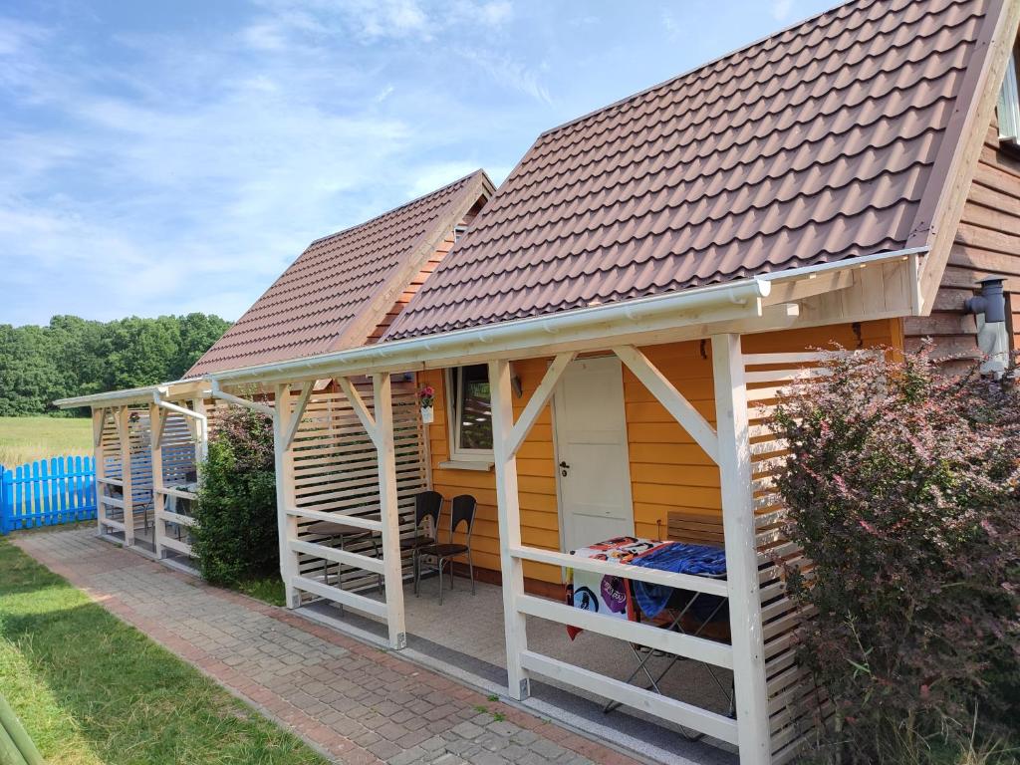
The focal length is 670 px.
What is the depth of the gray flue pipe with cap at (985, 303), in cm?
467.2
